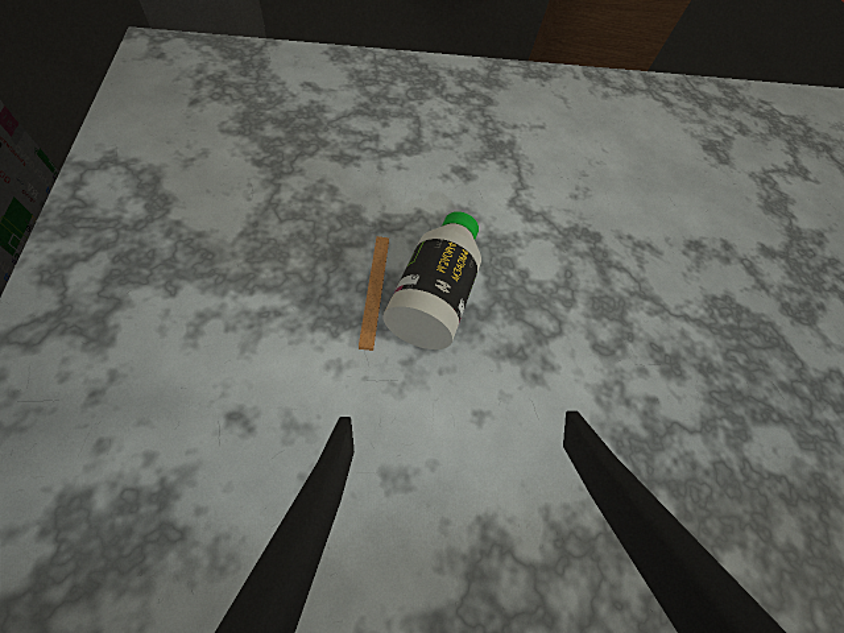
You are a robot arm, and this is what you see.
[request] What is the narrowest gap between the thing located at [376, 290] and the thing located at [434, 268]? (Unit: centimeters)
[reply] 1
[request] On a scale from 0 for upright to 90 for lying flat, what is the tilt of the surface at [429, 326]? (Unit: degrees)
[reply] 0
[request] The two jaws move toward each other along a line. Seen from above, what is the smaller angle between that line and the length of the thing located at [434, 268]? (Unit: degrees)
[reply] 69
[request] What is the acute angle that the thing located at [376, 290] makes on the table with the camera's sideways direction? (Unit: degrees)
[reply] 86
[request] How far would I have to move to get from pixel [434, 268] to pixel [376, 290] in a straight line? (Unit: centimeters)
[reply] 6
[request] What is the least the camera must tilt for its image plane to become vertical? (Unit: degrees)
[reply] 60
